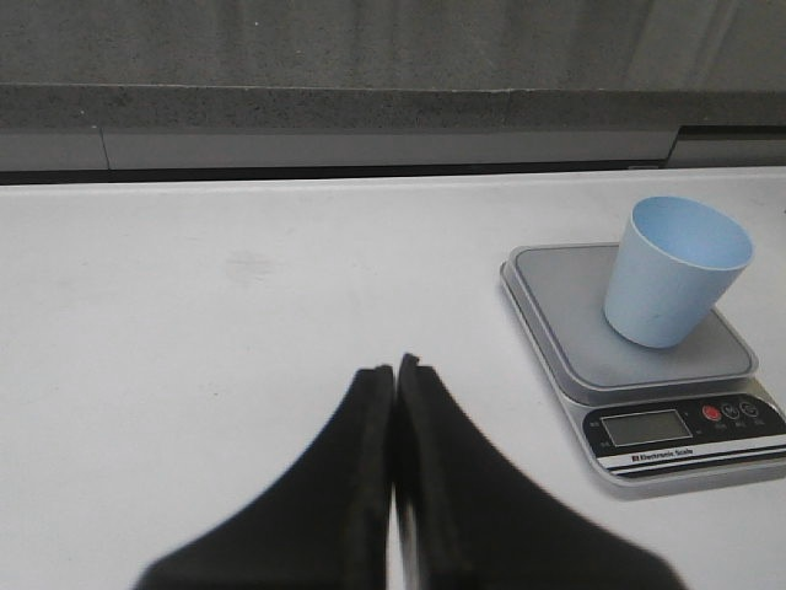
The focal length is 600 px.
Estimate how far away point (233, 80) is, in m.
0.514
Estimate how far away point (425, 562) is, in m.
0.070
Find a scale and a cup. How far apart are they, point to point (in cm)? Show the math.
Scale: pixel (678, 418), depth ≈ 39.1 cm
Cup: pixel (705, 248), depth ≈ 39.9 cm
Difference in the image plane ≈ 11.1 cm
Depth difference = 39.9 - 39.1 = 0.8 cm
Straight-line distance = √(difference in the image plane² + depth difference²) = √(11.1² + 0.8²) = 11.1 cm
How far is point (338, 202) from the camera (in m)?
0.562
